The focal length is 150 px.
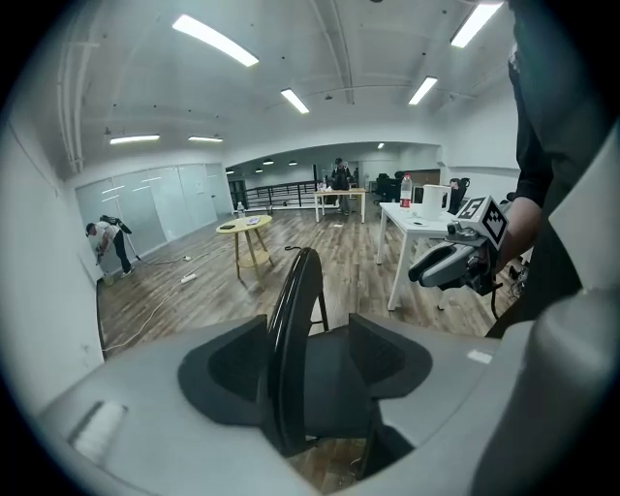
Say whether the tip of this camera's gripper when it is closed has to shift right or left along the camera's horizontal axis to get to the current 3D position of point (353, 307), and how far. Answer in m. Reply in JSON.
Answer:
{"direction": "right", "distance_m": 0.377}

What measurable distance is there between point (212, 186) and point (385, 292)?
595.6 cm

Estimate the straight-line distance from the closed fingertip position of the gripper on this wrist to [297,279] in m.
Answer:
0.105

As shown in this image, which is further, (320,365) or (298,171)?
(298,171)

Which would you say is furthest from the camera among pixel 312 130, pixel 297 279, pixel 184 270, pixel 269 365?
pixel 312 130

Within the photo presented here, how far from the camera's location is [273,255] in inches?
84.52

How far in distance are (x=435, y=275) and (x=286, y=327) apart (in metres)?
0.203

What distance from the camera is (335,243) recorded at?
231.3 cm

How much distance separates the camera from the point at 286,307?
0.163m

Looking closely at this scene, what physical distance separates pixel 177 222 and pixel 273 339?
519.0 centimetres

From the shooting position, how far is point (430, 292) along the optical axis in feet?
3.686

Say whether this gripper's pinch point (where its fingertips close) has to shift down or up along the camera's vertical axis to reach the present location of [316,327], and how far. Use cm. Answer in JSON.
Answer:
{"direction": "down", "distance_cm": 57.9}

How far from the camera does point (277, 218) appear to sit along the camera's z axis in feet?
13.731

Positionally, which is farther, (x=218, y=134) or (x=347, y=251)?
(x=218, y=134)

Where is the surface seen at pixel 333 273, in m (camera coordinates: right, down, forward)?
(0.293, 0.328, 1.623)

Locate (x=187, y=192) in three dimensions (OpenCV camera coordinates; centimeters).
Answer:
(-379.0, -165.7, 370.6)

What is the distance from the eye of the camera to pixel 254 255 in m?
1.385

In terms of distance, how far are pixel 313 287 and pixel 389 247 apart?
2.102 meters

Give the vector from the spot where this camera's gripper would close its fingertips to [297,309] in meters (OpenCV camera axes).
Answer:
(-0.021, 0.030, 0.068)

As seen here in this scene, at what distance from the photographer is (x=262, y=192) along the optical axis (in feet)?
17.235

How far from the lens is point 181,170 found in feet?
11.106

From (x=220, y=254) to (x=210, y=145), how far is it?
15.109ft

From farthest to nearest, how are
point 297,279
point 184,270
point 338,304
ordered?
1. point 184,270
2. point 338,304
3. point 297,279

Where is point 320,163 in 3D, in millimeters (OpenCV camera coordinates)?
(463, -3070, 5076)

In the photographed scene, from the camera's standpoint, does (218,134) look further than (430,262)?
Yes

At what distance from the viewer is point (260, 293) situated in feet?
4.664

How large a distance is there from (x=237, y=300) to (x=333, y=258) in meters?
1.264
